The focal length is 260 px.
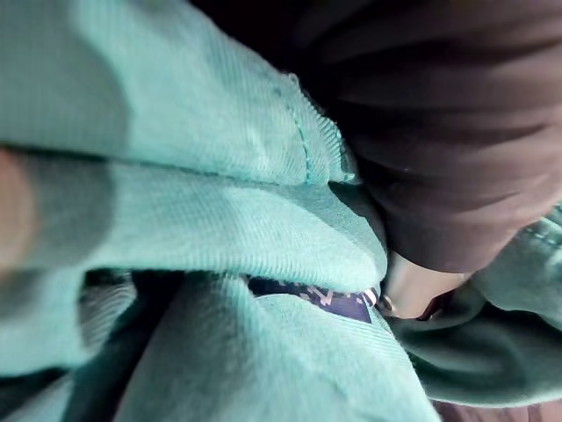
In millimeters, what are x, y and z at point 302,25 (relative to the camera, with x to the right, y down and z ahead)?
(3, -44, 61)

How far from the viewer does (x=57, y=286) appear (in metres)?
0.049

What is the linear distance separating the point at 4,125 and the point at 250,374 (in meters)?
0.060

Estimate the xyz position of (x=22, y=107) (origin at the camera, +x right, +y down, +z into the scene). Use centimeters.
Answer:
(-4.3, -1.8, 4.3)

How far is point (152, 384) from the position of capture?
0.052m

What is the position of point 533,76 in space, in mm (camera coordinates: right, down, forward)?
(51, -29, 55)

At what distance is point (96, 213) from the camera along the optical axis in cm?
5.0

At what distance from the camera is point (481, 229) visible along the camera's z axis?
8.0 centimetres

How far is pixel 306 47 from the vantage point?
64mm

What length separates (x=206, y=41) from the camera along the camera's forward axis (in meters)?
0.056

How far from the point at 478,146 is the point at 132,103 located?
75 millimetres

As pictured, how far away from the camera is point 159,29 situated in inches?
1.98

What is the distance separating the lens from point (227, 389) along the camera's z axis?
0.165 ft

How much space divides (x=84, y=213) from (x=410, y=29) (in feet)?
0.232

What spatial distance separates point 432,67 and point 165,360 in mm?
79

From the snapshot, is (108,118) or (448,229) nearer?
(108,118)

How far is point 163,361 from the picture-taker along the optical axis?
54 mm

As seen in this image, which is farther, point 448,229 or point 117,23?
point 448,229

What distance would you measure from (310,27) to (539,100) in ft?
0.162

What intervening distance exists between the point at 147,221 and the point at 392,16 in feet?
0.202

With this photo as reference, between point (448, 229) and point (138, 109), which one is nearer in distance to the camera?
point (138, 109)
